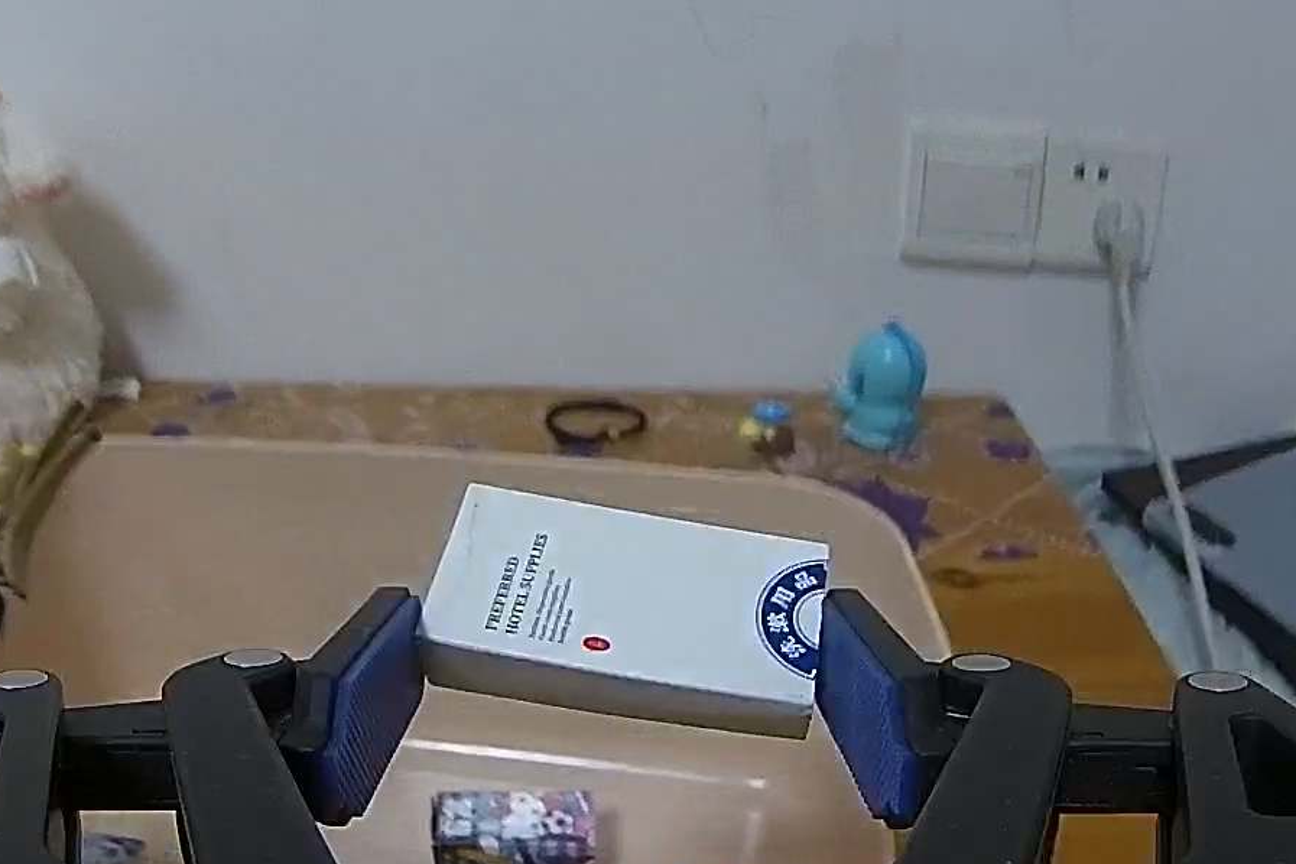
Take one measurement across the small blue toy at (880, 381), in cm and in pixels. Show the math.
True span ~ 7.5 cm
Endpoints: (870, 450), (889, 321)
Apparent span = sqrt((889 - 870)**2 + (450 - 321)**2) = 130 px
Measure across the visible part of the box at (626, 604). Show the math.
True span ~ 2.8 cm
Endpoints: (607, 713), (642, 513)
Apparent span = sqrt((642 - 607)**2 + (713 - 513)**2) = 203 px
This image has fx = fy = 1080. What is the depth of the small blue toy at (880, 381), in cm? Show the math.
Depth = focal length * true span / apparent span = 1080 * 7.5 / 130 = 62.3 cm
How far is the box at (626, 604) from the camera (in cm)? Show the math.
Depth = focal length * true span / apparent span = 1080 * 2.8 / 203 = 14.9 cm
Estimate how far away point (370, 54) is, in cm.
60.5
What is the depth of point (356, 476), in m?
0.34
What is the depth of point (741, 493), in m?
0.33
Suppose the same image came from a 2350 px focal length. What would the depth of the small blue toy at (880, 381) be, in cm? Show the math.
Depth = focal length * true span / apparent span = 2350 * 7.5 / 130 = 135.6 cm
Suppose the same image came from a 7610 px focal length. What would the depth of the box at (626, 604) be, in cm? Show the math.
Depth = focal length * true span / apparent span = 7610 * 2.8 / 203 = 105.0 cm
